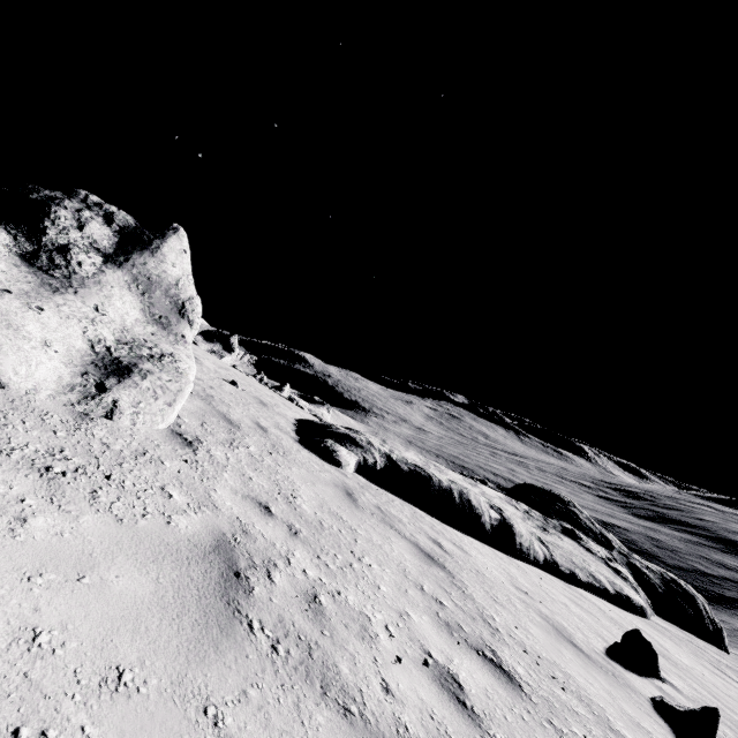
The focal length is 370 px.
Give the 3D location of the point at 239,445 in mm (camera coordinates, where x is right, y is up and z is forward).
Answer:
(-1972, -1166, 5609)

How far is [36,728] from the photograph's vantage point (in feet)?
4.19

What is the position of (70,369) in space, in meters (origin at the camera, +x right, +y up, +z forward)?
(-3.16, -0.01, 3.91)

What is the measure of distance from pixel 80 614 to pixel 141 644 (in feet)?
1.04

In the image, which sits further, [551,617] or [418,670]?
[551,617]

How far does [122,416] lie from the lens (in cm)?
396

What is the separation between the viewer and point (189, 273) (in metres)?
6.38

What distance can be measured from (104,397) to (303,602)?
2960mm

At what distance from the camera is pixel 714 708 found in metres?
4.89

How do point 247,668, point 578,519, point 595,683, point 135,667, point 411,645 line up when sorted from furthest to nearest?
point 578,519 → point 595,683 → point 411,645 → point 247,668 → point 135,667

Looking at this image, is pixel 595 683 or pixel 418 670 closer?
pixel 418 670

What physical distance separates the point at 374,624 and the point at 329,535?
4.39 ft

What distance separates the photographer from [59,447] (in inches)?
113

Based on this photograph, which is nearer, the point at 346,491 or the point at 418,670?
the point at 418,670

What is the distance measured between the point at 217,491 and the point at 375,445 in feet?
22.1

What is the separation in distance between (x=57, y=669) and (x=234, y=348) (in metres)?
28.2

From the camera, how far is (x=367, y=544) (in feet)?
15.6

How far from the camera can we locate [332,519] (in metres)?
4.91

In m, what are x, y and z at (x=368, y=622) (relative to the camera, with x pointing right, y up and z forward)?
(0.00, -2.13, 3.11)

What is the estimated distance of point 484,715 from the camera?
2.82 metres

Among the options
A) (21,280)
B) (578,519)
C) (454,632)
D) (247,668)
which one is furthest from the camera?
(578,519)

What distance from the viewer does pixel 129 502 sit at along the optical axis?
275 cm

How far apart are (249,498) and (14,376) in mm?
2428
